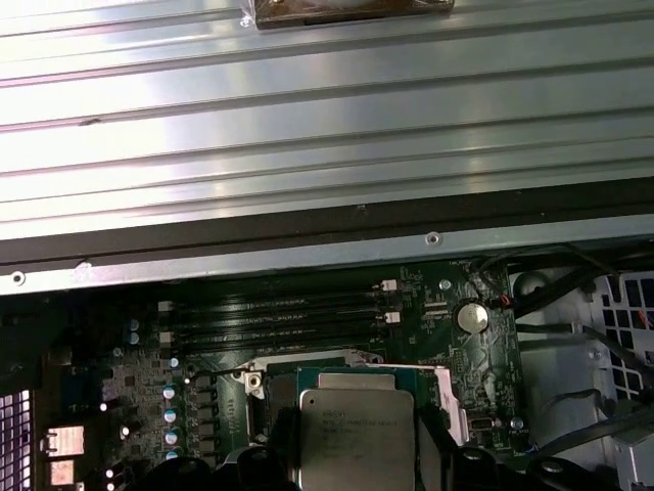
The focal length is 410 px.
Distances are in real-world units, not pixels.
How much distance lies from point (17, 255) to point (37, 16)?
1.020ft

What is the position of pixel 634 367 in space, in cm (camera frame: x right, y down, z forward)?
(18.8, 7.1, 24.3)

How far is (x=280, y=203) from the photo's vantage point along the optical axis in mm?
306

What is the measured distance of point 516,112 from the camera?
0.31m

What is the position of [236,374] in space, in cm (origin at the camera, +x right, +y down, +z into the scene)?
(-6.0, 8.3, 27.2)

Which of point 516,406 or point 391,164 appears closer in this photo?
point 516,406

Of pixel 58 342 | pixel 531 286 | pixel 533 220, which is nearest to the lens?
pixel 533 220

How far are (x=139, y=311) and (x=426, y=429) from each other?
0.22m

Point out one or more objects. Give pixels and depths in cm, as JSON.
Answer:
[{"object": "chip", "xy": [356, 436], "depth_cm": 15.1}, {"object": "coin battery", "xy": [472, 317], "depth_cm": 26.7}]

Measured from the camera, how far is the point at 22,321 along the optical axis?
0.20 meters

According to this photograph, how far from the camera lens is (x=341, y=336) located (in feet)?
0.89

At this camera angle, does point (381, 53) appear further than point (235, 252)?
Yes

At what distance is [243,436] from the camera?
267mm

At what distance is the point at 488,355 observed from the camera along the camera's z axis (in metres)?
0.27

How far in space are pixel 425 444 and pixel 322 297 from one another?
14.8cm

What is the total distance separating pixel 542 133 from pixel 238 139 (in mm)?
231

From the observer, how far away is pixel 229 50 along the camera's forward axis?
321 mm

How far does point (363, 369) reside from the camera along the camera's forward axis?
16.0cm
